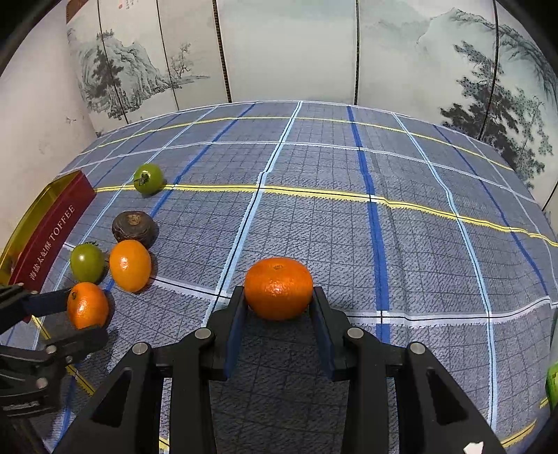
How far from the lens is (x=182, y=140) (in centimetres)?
31.6

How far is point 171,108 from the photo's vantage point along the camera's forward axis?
988 mm

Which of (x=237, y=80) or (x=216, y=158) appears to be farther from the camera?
(x=237, y=80)

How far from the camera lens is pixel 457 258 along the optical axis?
0.133m

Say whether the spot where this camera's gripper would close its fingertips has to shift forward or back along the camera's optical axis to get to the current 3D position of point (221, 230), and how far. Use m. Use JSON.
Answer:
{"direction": "forward", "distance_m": 0.043}

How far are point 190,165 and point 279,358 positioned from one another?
0.244 m

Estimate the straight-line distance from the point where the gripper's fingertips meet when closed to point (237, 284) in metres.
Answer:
0.030

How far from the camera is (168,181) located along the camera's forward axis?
0.231m

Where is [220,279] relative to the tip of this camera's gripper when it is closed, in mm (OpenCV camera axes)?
(-40, -8, 14)

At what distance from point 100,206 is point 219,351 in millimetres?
283

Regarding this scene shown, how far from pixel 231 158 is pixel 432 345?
276mm

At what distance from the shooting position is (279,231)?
167mm

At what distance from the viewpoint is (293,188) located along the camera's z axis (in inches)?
7.88

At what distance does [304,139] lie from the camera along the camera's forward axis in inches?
10.64

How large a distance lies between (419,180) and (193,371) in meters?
0.263

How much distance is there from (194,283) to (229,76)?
2.779 feet

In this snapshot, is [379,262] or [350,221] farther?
[350,221]

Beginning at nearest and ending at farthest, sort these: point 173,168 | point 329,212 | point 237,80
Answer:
point 329,212, point 173,168, point 237,80

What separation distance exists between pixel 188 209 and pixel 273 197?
0.271 feet

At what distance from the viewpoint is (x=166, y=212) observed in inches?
7.64

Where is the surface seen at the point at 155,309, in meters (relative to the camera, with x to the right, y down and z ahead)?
(-0.086, 0.051, 0.129)

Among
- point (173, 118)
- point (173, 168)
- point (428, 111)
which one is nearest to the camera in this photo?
point (173, 168)

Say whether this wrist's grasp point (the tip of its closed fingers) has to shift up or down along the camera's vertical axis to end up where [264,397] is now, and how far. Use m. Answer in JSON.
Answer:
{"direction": "down", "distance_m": 0.050}

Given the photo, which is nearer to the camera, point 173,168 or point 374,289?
point 374,289

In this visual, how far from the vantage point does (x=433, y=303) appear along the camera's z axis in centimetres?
11.4

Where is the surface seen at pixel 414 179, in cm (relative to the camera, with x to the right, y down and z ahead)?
(15.7, -6.6, 20.3)

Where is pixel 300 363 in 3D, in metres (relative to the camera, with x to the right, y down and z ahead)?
(0.013, 0.070, 0.104)
